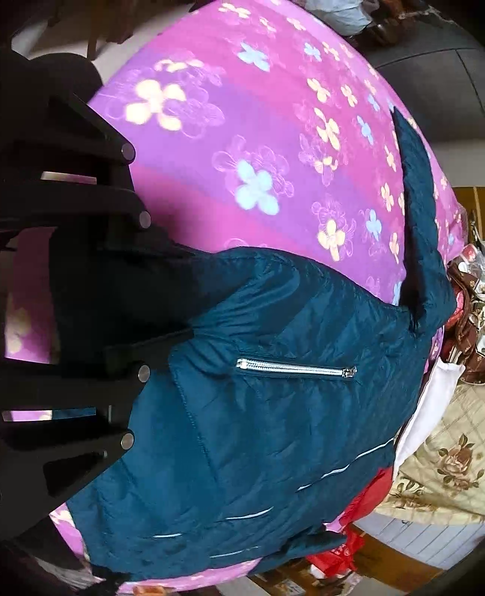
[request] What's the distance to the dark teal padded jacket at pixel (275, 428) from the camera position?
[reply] 5.7 inches
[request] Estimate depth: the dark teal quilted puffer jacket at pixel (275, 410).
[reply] 5.7 inches
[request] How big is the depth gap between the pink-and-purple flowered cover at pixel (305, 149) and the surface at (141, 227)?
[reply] 3.0 inches
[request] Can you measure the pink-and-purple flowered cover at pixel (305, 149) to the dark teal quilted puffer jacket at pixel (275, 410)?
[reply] 7.7 inches
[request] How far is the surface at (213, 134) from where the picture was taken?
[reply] 4.4 inches
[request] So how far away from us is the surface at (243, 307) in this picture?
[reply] 4.6 inches
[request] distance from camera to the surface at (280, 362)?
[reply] 5.5 inches
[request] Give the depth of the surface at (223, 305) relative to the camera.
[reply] 4.5 inches
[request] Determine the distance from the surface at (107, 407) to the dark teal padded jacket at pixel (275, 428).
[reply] 4.9 inches
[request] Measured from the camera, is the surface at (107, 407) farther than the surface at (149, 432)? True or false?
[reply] false
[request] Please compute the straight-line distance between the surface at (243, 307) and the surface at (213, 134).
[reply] 4.1 inches
